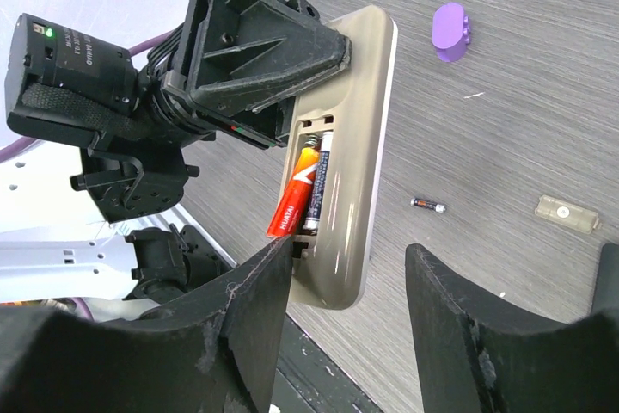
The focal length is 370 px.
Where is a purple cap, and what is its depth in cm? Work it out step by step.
Position in the image: (450, 29)
Edge pixels: (432, 32), (469, 32)
Size in the image = 469 - 432 = 37 px
True size ≈ 4.6 cm
Distance from the camera = focal length * true size / size in the image = 370 * 4.6 / 37 = 46.0 cm
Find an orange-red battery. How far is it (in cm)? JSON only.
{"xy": [295, 198], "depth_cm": 15.4}
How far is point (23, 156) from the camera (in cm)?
27.5
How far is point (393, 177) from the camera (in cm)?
48.4
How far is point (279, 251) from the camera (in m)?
0.129
